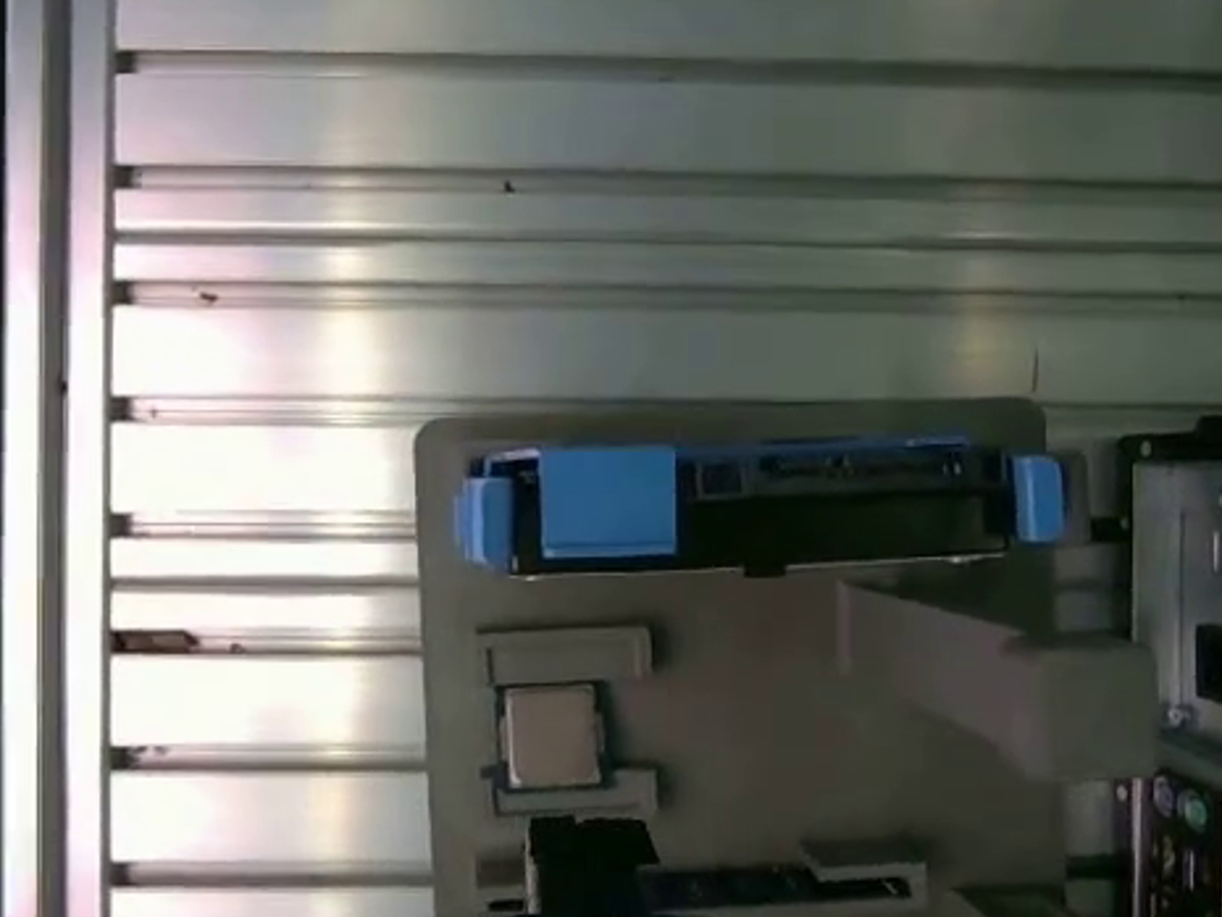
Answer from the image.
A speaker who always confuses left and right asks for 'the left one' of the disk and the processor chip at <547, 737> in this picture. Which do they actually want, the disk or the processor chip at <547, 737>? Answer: the disk
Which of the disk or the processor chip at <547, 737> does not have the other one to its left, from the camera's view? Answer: the processor chip
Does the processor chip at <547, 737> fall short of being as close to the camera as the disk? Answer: yes
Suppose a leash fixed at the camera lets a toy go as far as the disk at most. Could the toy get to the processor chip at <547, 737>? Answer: no
